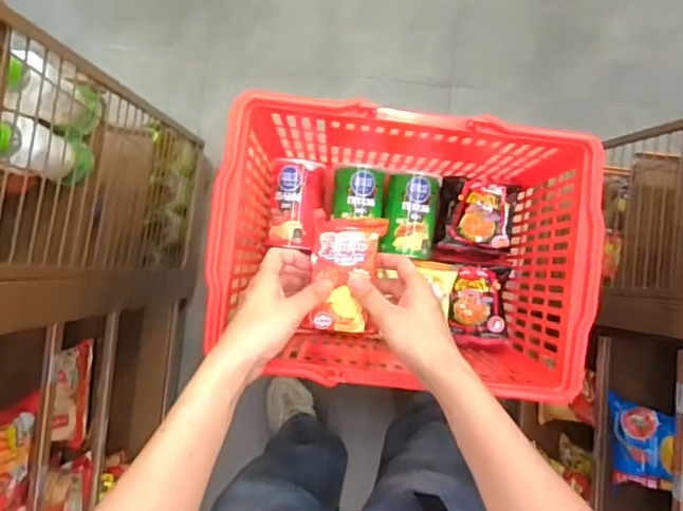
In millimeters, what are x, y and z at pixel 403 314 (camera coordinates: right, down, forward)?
(58, 55, 587)

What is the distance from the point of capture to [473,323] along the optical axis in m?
0.839

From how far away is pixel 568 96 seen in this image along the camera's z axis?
1.713m

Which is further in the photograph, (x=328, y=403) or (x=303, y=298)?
(x=328, y=403)

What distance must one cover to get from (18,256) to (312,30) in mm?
1147

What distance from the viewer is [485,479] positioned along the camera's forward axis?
0.516 metres

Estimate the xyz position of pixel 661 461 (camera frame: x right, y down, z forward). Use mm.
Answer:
(553, 357, 1089)

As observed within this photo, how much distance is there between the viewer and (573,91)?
5.609ft

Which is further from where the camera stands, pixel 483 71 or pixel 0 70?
pixel 483 71

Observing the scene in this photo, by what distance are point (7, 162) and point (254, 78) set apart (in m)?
1.081

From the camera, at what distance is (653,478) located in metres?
1.091

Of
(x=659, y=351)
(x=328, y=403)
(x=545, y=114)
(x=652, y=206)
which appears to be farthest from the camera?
(x=545, y=114)

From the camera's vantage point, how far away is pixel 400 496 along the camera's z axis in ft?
2.606

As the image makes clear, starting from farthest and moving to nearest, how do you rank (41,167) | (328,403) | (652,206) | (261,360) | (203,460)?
(328,403)
(652,206)
(41,167)
(261,360)
(203,460)

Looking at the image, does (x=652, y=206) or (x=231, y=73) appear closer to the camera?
(x=652, y=206)

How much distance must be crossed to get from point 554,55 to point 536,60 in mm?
48

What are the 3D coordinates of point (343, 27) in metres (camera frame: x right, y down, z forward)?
(0.004, -0.571, 1.579)

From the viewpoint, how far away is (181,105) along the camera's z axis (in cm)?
159.2

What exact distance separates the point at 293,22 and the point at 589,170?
1.107 m

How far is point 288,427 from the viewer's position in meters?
1.438

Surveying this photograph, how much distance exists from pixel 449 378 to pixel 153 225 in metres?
0.842

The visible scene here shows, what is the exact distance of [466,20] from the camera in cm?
162.2

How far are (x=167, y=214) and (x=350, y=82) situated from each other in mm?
607
